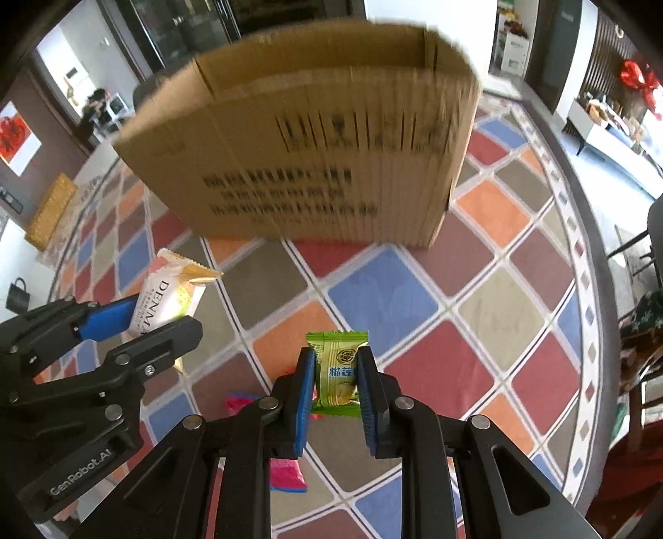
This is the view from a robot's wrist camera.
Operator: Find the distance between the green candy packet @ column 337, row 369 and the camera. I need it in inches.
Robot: The green candy packet @ column 337, row 369 sits about 4.4 inches away.
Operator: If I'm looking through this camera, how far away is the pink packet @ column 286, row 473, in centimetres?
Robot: Its depth is about 15.1 centimetres.
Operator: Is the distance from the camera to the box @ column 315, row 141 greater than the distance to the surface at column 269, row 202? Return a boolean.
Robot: false
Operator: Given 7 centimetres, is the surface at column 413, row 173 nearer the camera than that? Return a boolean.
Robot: false
